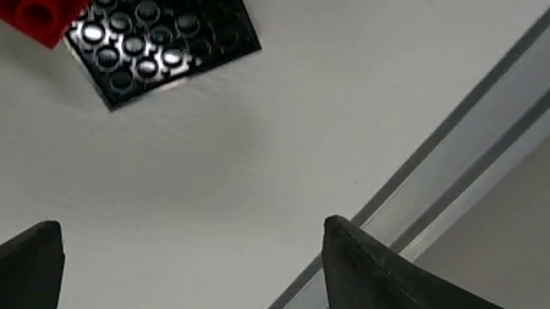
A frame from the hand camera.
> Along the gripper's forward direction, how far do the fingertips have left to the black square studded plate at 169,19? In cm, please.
approximately 4.8 cm
